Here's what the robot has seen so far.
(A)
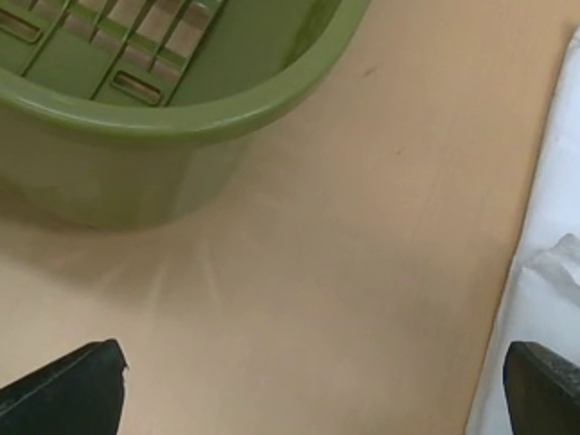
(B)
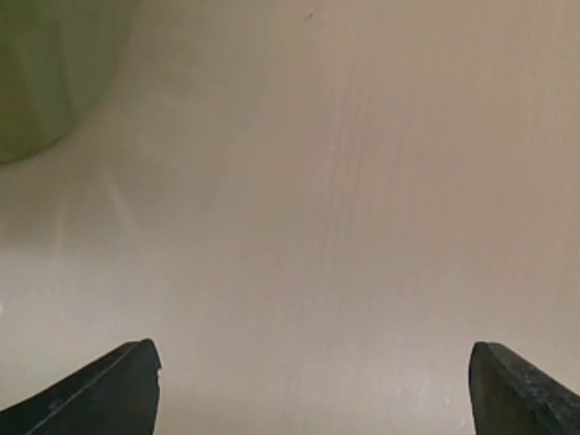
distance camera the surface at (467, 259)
35.5 cm
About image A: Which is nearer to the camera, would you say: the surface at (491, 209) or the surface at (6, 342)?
the surface at (6, 342)
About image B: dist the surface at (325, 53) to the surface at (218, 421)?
18.9 cm
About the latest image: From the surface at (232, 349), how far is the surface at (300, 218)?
7.1 cm
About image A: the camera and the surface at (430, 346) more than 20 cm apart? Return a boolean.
true
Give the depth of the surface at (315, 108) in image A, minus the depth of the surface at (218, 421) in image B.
9.7 cm
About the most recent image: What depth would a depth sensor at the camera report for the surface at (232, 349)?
32.0 cm
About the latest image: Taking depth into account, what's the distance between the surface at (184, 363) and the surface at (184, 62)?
14.3 cm
